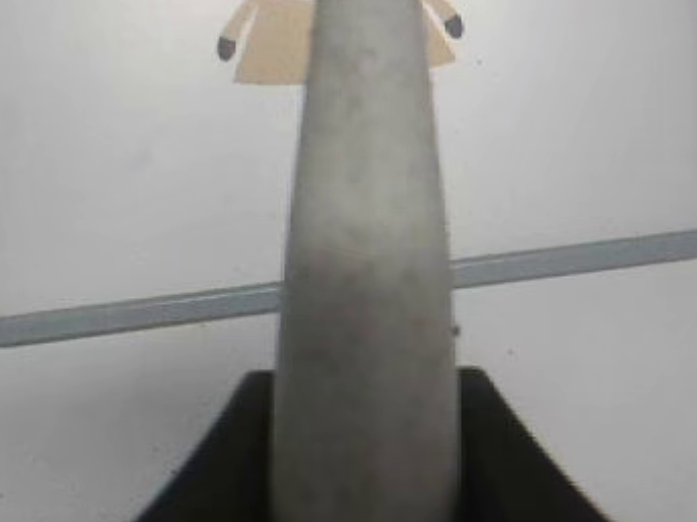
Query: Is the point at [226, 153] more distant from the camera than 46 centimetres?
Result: nope
